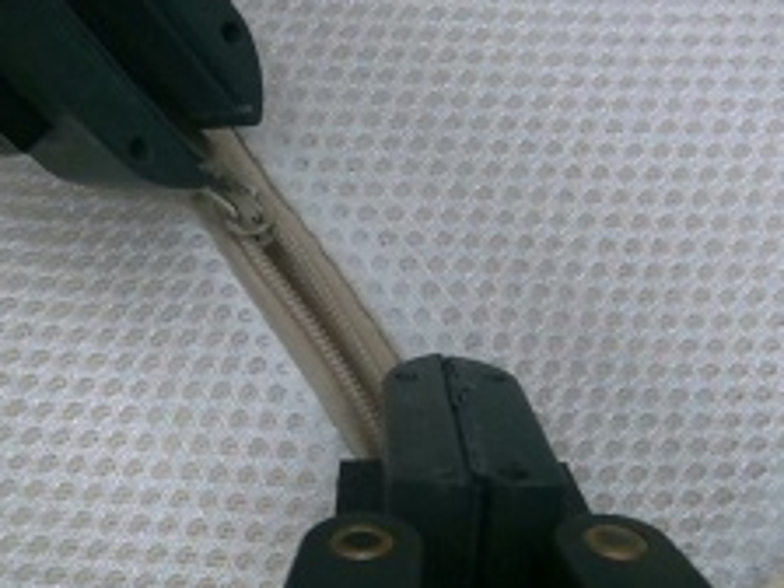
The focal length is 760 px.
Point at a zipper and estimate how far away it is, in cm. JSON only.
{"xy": [302, 295], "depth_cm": 11.8}
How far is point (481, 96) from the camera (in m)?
0.13
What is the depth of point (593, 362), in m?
0.11
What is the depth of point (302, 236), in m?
0.12
